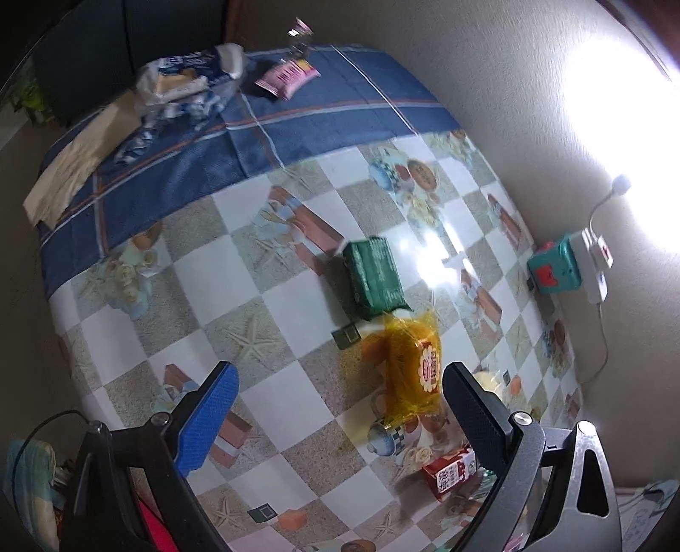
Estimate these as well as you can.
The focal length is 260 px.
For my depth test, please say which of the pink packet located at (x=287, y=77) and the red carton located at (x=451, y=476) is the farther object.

the pink packet

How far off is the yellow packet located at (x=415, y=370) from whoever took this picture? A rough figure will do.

21 centimeters

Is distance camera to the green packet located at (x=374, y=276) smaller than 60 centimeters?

yes

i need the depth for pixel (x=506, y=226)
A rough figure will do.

37 centimeters

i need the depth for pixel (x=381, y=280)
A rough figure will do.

24 centimeters

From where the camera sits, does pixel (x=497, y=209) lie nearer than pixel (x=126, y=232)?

no

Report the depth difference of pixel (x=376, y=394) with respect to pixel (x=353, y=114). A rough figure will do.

-7 centimeters

